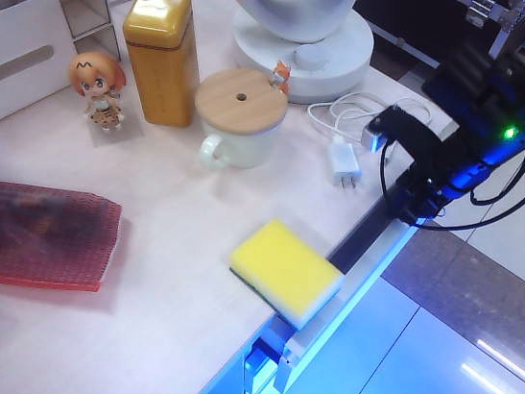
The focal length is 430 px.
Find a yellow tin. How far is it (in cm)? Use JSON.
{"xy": [161, 60], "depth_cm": 48.8}
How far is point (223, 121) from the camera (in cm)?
47.6
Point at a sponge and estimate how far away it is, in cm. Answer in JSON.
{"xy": [286, 271], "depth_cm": 44.3}
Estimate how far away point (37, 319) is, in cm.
41.9
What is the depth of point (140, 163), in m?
0.534
